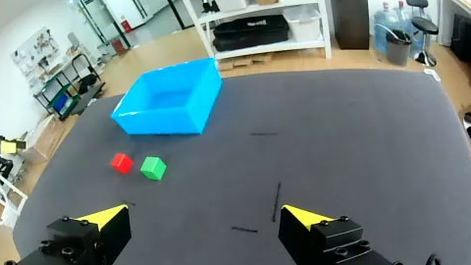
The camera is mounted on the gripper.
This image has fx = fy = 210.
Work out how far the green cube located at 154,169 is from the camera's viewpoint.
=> about 0.351 metres
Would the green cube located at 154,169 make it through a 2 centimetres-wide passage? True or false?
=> false
